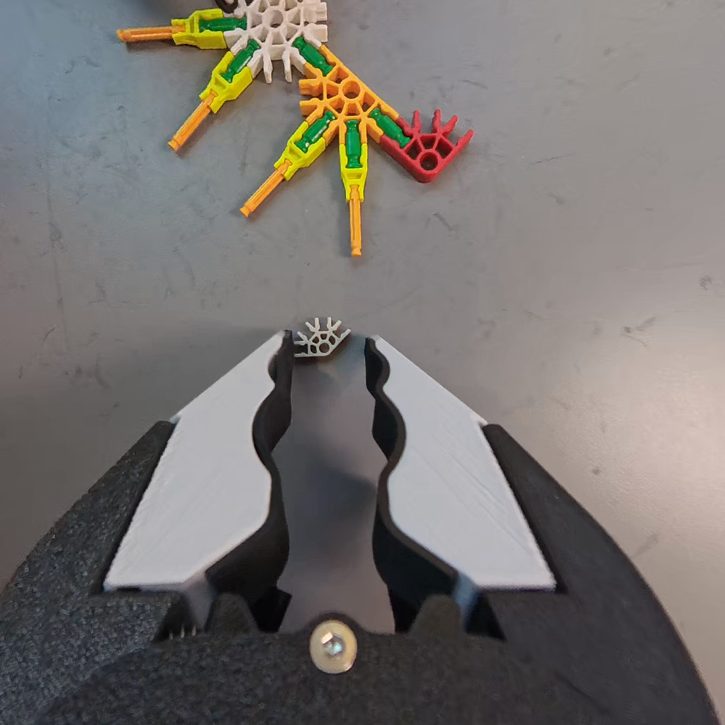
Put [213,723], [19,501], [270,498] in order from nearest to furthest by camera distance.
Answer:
[213,723]
[270,498]
[19,501]

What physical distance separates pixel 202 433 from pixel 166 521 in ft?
0.078

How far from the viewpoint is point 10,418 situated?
149mm

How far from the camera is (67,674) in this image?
48mm

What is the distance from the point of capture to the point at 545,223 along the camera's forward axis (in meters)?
0.161

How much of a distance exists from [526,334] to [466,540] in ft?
0.353

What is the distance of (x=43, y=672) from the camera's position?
0.156 ft

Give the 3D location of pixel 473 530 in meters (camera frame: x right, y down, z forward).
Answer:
(0.019, 0.030, 0.071)

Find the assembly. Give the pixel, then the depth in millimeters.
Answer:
[341,100], 154 millimeters

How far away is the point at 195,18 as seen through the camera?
15.2 cm

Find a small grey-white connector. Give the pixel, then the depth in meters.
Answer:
(320, 342), 0.153 meters

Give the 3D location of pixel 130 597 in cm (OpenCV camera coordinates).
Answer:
(-3.4, 3.5, 5.7)

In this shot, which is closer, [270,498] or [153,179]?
[270,498]

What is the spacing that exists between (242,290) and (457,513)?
0.116 meters

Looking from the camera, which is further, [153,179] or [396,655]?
[153,179]

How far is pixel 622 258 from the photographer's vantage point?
0.530ft

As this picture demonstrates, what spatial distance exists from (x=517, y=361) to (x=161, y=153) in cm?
15.6

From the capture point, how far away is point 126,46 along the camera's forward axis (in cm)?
15.7

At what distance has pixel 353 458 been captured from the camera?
0.508 feet
